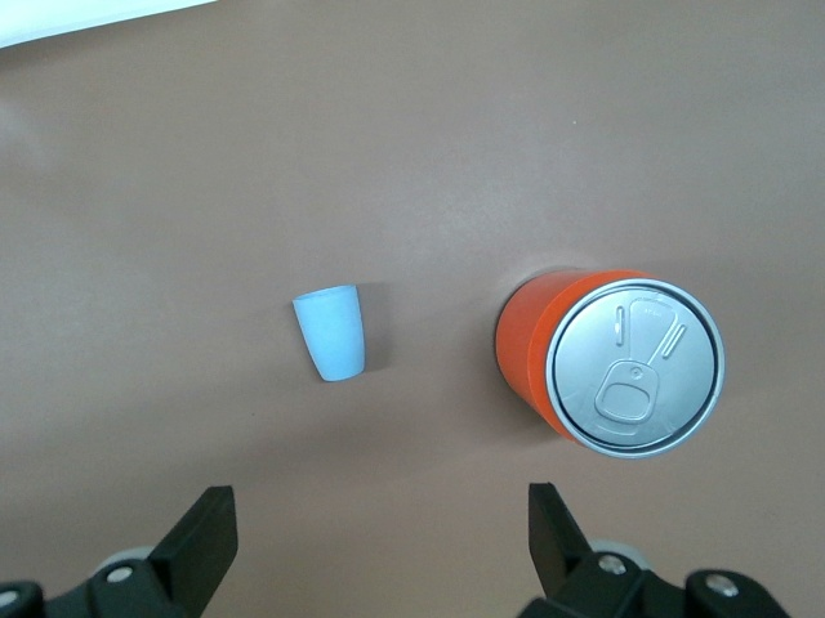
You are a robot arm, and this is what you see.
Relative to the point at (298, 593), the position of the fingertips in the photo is higher.
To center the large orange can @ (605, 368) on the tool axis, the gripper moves 185mm right and 26mm down.
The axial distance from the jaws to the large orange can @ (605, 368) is 283mm.
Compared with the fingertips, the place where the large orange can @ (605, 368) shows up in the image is higher.
